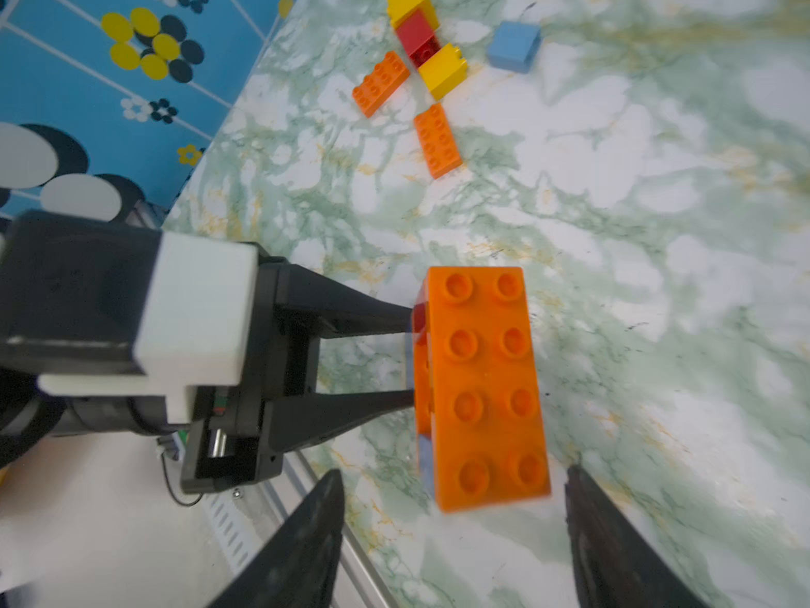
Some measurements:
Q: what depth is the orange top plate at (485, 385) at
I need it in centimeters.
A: 9 cm
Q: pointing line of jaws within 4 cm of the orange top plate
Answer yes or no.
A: yes
